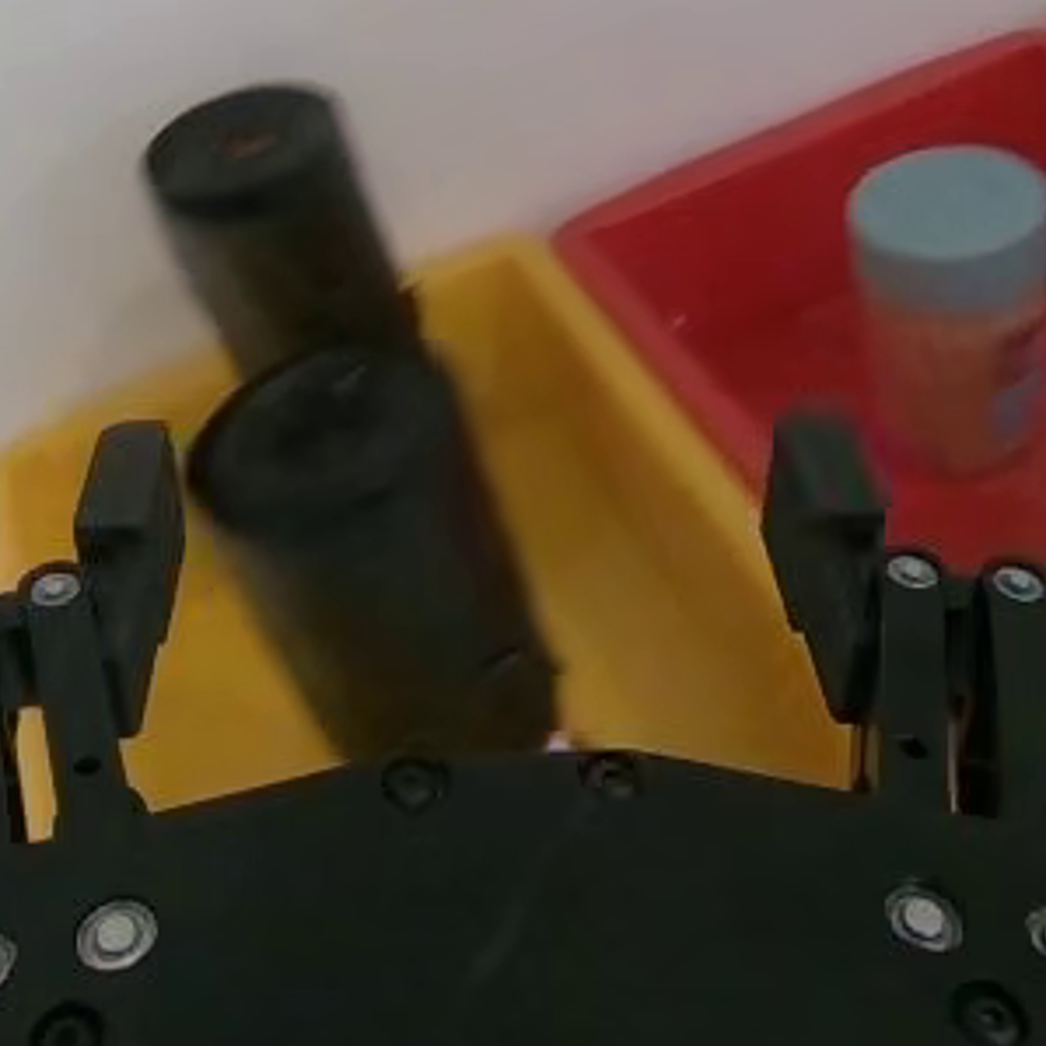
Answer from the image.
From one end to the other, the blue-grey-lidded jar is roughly 9.4 cm.
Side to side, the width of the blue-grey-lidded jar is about 4.6 cm.
